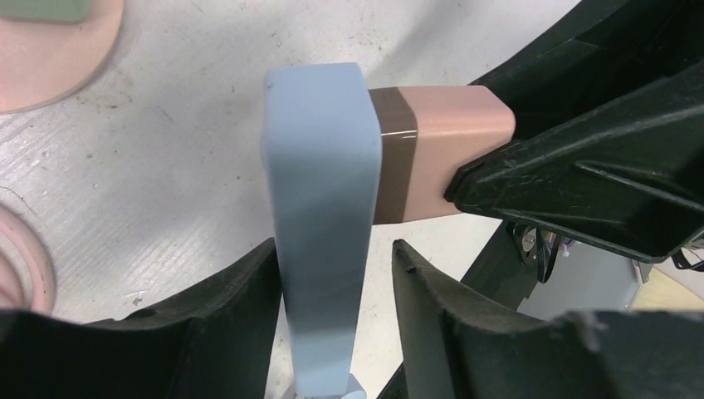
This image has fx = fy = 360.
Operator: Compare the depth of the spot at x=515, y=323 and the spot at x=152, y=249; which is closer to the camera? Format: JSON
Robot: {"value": "spot at x=515, y=323"}
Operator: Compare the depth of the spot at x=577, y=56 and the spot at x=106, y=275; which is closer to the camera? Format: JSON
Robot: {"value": "spot at x=577, y=56"}
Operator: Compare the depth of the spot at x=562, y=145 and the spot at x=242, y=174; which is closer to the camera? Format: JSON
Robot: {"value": "spot at x=562, y=145"}
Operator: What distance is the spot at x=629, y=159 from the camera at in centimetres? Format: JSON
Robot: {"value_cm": 10.6}
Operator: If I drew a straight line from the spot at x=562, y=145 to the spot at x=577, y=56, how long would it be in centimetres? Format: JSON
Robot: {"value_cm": 5.0}
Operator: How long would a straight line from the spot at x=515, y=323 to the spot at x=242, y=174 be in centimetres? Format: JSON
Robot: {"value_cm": 17.0}
